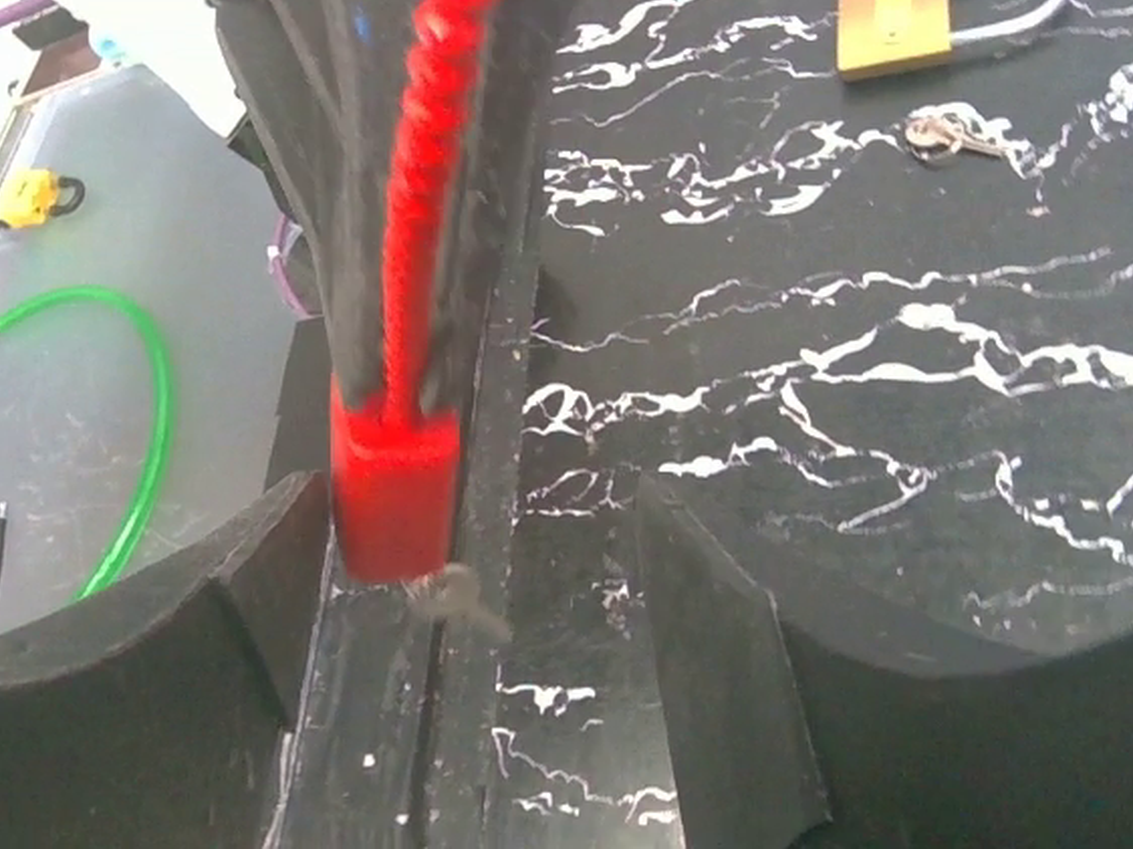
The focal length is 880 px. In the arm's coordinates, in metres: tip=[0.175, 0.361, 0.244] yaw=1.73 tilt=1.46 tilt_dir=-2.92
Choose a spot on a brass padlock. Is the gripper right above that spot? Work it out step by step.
Brass padlock: at (928, 7)
Going straight down, the gripper lands at: (482, 485)
Offset right in the image ≈ 0.142 m
Offset up in the image ≈ 0.305 m
Image right, in the arm's axes = (cos(yaw), sin(yaw)) = (cos(1.73), sin(1.73)) = (-0.159, 0.987)
Image up, in the arm's axes = (-sin(yaw), cos(yaw)) = (-0.987, -0.159)
Move = offset right · image right + offset up · image up = 0.142 · (-0.159, 0.987) + 0.305 · (-0.987, -0.159) = (-0.324, 0.092) m
Target = tip + move = (0.175, 0.361) + (-0.324, 0.092) = (-0.149, 0.453) m
Distance to move = √((-0.324)² + 0.092²) = 0.337 m
Lined up (within 0.02 m)? 0.337 ≥ 0.02, so no
